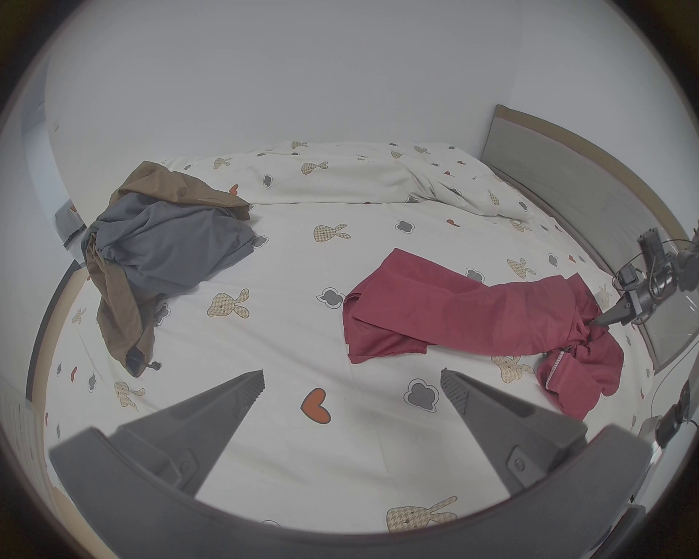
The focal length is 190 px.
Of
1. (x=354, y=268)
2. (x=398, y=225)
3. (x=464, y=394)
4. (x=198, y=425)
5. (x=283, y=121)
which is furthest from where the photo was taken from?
(x=283, y=121)

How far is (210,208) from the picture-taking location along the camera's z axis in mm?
310

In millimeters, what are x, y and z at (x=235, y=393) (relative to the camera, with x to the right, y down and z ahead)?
(-49, 49, 67)

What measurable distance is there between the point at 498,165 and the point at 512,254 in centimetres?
93.9

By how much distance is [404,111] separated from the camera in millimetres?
727

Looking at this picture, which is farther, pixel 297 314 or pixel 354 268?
pixel 354 268

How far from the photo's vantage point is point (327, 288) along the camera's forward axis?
315 millimetres

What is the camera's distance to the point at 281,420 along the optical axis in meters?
0.185

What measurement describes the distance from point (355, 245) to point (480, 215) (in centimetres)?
42.0

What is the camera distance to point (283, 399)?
7.95 inches

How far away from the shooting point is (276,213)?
18.62 inches

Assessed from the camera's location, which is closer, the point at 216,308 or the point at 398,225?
the point at 216,308

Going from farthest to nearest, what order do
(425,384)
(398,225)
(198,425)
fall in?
1. (398,225)
2. (425,384)
3. (198,425)

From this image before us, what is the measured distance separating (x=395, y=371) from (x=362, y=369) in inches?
1.70

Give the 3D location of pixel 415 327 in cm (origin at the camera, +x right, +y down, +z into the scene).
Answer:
(8.2, 5.8, 22.1)

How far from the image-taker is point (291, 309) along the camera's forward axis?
28.5cm

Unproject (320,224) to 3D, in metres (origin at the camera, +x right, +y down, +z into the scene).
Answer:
(-0.066, -0.134, 0.438)

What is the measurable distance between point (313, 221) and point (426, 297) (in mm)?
331

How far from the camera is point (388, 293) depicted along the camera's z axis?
23.8 cm

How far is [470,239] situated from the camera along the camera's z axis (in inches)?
16.33

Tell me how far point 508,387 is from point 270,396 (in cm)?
32.7

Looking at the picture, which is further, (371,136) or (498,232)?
(371,136)

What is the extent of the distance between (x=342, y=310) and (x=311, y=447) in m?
0.183
